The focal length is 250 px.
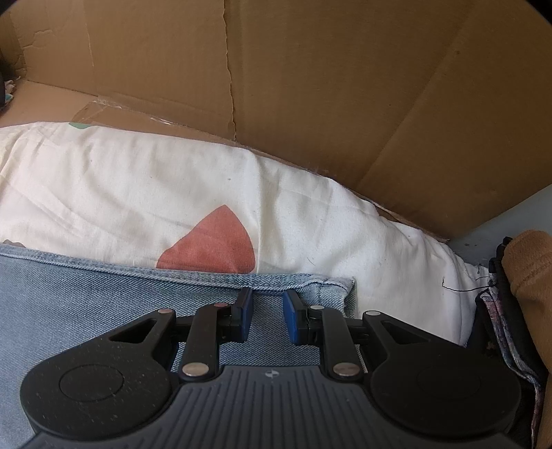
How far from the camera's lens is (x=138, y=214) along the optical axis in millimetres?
173

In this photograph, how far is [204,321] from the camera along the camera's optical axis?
0.269 feet

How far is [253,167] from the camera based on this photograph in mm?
199

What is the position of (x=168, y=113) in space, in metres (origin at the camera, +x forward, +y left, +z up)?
(0.228, 0.108, 0.119)

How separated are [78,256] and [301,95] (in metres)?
0.194

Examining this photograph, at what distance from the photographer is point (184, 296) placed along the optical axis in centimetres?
15.0

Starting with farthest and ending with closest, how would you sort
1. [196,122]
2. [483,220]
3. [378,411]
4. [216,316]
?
[196,122], [483,220], [216,316], [378,411]

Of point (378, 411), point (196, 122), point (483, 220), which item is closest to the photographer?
point (378, 411)

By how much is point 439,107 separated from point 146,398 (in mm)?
172

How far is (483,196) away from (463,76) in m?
0.095

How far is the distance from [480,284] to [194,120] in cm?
31.4

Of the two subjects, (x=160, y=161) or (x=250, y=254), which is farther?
(x=160, y=161)

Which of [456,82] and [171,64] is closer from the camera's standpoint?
[456,82]

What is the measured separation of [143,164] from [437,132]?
22.0 centimetres

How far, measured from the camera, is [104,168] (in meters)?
0.186

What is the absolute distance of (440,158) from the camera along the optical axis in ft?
0.453

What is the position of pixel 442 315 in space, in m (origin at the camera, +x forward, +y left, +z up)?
(0.167, -0.135, -0.068)

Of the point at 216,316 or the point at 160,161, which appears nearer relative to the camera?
the point at 216,316

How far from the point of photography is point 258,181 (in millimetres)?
193

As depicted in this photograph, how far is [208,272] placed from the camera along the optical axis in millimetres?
160

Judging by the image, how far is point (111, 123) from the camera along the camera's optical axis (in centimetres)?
23.3

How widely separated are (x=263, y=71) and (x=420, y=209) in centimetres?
16.1

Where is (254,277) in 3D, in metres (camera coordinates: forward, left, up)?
(0.158, 0.013, -0.029)
